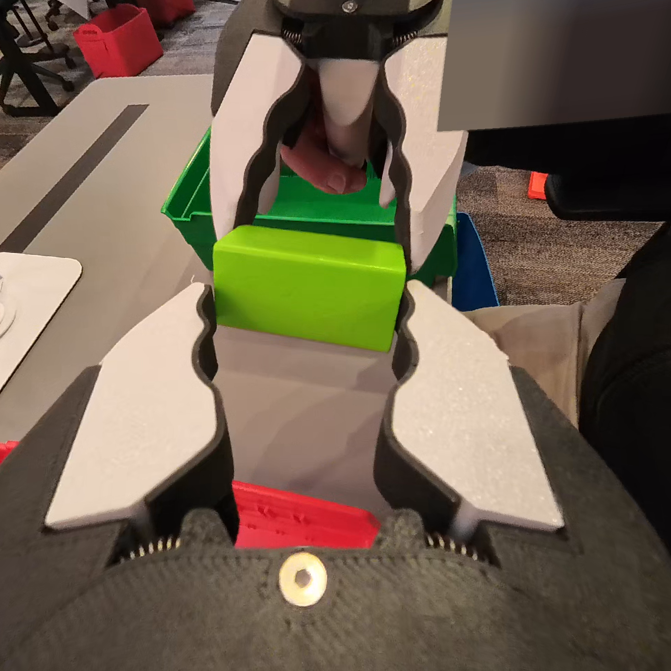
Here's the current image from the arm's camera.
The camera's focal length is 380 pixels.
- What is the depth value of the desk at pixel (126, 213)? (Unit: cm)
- Maybe 52.1 centimeters.
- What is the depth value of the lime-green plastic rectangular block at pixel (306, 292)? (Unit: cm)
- Maybe 12.0 centimeters.
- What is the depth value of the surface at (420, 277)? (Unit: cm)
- Maybe 40.3 centimeters.
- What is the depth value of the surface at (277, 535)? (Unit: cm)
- Maybe 30.3 centimeters.
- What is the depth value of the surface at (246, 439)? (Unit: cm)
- Maybe 34.5 centimeters.
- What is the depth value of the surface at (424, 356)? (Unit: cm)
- Maybe 9.4 centimeters.
